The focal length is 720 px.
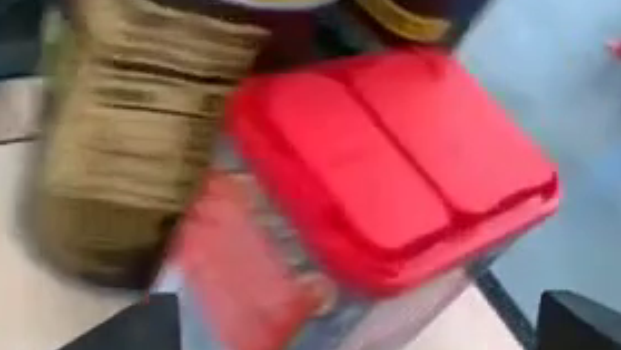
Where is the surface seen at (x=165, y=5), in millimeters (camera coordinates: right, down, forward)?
(-24, -28, 120)

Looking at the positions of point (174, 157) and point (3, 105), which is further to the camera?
point (3, 105)

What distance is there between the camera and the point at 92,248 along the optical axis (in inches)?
6.62

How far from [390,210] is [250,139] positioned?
27 millimetres

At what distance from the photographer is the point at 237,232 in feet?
0.442

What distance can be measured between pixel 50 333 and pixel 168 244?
3.5 centimetres

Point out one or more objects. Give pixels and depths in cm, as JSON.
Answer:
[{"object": "red-lidded tin", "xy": [348, 241], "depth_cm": 11.6}]

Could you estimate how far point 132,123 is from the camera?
139 millimetres

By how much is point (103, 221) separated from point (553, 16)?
8.888 ft

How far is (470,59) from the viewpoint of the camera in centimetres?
221.5

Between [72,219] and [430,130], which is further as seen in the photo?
[72,219]

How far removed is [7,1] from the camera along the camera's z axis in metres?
0.366

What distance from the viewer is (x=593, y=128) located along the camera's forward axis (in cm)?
223.9

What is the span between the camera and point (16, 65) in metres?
0.174

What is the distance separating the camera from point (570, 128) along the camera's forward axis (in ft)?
7.163

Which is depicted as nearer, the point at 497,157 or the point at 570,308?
the point at 570,308

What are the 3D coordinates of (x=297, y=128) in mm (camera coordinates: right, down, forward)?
(-2, -8, 124)
